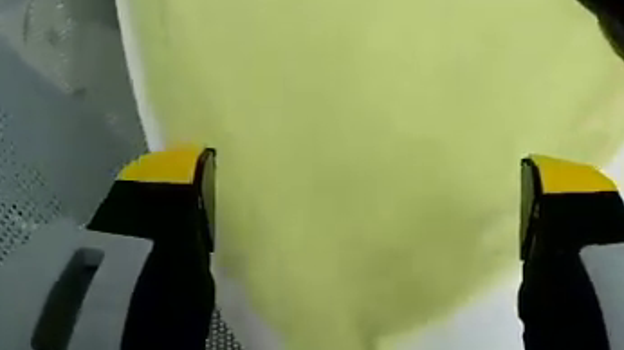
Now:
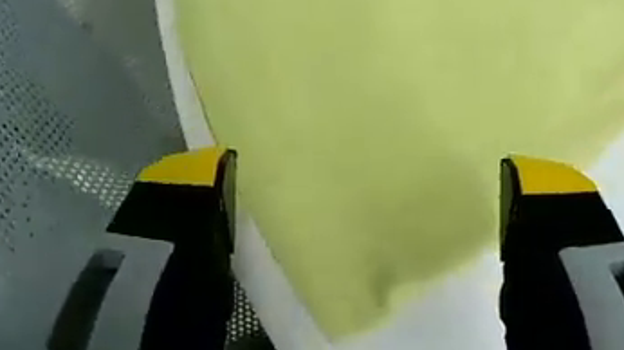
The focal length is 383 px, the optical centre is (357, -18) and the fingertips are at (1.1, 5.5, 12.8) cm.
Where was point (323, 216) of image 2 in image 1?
[310, 263]
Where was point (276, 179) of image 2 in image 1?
[263, 228]
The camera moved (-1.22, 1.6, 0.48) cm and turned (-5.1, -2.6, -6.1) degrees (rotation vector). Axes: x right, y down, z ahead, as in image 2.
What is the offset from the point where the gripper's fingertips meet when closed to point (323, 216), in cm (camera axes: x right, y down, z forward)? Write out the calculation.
Match in image 1: (310, 263)
Lens distortion: too large to triangulate
Depth by eye ~ 13.0 cm
Right of the camera ~ -1.4 cm
Down from the camera ~ 9.2 cm
From the fingertips = (right, down, depth) - fingertips = (-1.4, 9.2, 13.0) - (1.1, 5.5, 12.8) = (-2.5, 3.7, 0.2) cm
If I closed now, would that point be between the fingertips? no
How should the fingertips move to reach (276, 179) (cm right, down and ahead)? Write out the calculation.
Match in image 1: (263, 228)
Lens distortion: too large to triangulate
Depth by eye ~ 13.9 cm
Right of the camera ~ -3.3 cm
Down from the camera ~ 8.0 cm
From the fingertips = (right, down, depth) - fingertips = (-3.3, 8.0, 13.9) - (1.1, 5.5, 12.8) = (-4.4, 2.5, 1.1) cm
If I closed now, would that point be between the fingertips? no
